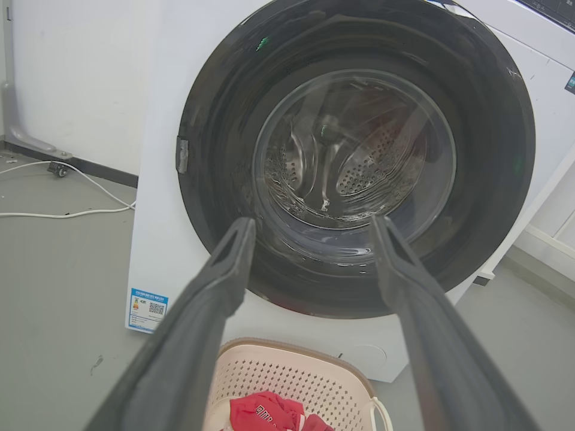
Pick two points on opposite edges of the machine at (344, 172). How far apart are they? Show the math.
True size ≈ 62.0 cm
Edges: (142, 151), (539, 193)
Apparent size = √((539 − 142)² + (193 − 151)²) = 399 px
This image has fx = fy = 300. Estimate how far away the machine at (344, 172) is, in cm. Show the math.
Depth = focal length × true size / apparent size = 300 × 62.0 / 399 = 46.6 cm
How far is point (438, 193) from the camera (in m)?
0.477
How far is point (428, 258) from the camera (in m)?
0.485
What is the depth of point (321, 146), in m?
0.486
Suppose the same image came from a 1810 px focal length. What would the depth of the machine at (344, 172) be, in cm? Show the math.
Depth = focal length × true size / apparent size = 1810 × 62.0 / 399 = 281.3 cm
